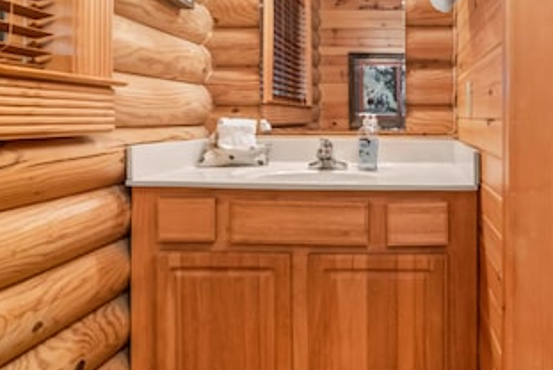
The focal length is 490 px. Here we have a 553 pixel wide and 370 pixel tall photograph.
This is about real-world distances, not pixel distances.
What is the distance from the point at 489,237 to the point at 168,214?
1.05m

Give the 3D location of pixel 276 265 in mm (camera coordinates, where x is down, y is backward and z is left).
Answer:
(259, -1723, -18)

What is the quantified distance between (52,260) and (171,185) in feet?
1.36

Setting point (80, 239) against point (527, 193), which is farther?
point (80, 239)

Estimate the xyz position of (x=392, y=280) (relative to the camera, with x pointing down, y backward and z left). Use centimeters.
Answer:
(31, -163, -39)

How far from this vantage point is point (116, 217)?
175cm

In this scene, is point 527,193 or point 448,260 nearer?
point 527,193

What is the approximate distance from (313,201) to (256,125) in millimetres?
721

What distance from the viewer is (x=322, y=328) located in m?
1.71

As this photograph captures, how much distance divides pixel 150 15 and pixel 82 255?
0.85 meters

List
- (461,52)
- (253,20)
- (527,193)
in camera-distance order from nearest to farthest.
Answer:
1. (527,193)
2. (461,52)
3. (253,20)

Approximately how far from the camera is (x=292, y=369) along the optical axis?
1.75 m

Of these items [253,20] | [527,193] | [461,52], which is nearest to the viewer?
[527,193]

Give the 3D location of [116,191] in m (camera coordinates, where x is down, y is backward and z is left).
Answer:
(0.00, -1.77, 0.49)

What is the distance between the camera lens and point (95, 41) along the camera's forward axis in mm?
1502

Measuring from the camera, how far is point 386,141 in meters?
2.14

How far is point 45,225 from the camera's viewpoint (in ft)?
4.71

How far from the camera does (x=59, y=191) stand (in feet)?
4.88

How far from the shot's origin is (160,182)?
1.78 metres

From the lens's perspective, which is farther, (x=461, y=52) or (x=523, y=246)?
(x=461, y=52)

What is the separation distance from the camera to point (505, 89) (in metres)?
1.02

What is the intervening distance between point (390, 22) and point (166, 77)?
0.99 m

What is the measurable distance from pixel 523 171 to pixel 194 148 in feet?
4.65
